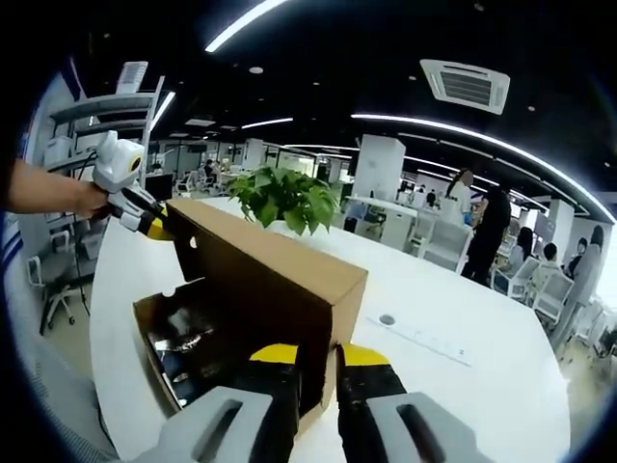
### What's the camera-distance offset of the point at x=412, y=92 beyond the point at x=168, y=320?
roughly 6.6 feet

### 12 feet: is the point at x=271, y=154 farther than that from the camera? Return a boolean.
true

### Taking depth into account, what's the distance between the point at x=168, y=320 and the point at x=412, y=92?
roughly 12.1 feet

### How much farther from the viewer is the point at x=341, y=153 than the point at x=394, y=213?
roughly 8.3 feet

